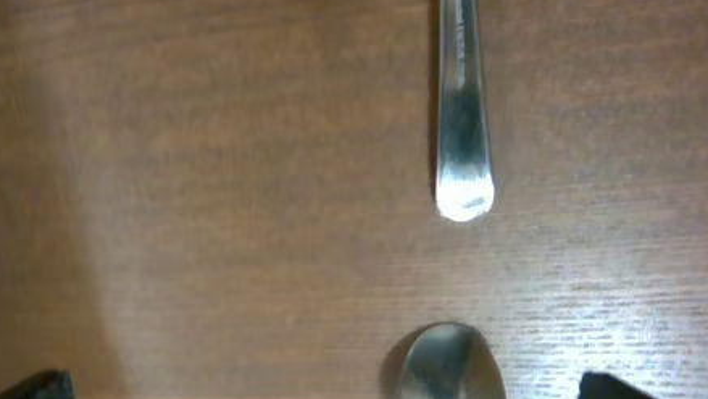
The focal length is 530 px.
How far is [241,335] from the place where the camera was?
0.678ft

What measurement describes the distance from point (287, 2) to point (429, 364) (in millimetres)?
140

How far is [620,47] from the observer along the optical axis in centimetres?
16.5

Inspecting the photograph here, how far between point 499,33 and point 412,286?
92 mm

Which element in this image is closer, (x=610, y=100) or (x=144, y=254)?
(x=610, y=100)

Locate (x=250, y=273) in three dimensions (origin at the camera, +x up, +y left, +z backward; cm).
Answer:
(-2.8, 4.0, -19.8)

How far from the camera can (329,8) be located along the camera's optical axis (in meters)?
0.166

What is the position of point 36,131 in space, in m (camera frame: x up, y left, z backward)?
(0.025, 0.117, -0.185)

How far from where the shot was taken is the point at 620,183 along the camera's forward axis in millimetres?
178

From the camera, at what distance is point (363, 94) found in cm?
17.4

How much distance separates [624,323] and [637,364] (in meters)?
0.018

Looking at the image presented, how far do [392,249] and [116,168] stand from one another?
0.346 ft

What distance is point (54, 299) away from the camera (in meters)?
0.207

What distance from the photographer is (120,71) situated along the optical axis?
0.579 feet

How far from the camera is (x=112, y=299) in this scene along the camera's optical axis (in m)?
0.206

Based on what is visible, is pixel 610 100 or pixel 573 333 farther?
pixel 573 333

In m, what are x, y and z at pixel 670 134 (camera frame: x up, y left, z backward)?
(0.020, -0.100, -0.172)

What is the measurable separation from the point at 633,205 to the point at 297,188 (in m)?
0.113

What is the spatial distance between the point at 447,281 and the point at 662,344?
81 mm

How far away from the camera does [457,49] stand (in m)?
0.167

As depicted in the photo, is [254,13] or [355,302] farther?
[355,302]
